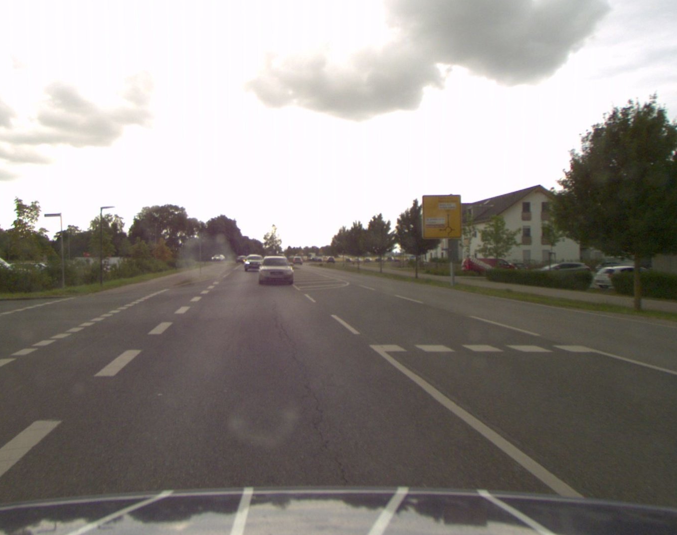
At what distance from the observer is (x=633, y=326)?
13197mm

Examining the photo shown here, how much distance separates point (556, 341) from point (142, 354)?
7600 millimetres

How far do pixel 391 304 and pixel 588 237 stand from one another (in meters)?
7.74

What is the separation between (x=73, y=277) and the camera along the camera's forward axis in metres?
21.8

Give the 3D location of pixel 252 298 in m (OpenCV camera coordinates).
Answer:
(-3.33, 1.13, 16.59)

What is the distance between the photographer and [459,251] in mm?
69297

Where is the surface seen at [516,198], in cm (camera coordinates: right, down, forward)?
(2043, -846, 6086)

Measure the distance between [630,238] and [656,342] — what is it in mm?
8455

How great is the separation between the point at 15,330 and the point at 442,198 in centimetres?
2626

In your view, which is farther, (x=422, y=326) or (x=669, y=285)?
(x=669, y=285)

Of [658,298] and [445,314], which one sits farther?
[658,298]

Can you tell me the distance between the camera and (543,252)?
60050 mm

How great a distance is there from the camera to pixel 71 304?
1454cm

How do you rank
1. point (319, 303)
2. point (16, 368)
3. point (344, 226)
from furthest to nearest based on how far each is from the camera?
point (344, 226) → point (319, 303) → point (16, 368)

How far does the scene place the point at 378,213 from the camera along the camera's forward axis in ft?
177

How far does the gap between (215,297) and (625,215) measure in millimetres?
14331

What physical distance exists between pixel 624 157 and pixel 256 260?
97.2 feet

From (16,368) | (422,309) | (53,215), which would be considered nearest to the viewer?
(16,368)

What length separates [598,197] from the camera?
59.0 feet

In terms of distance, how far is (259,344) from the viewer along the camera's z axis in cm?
822

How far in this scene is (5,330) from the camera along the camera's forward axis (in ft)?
30.2

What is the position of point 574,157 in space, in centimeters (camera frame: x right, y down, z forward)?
(815, -400, 1846)

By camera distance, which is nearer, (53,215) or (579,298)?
(53,215)
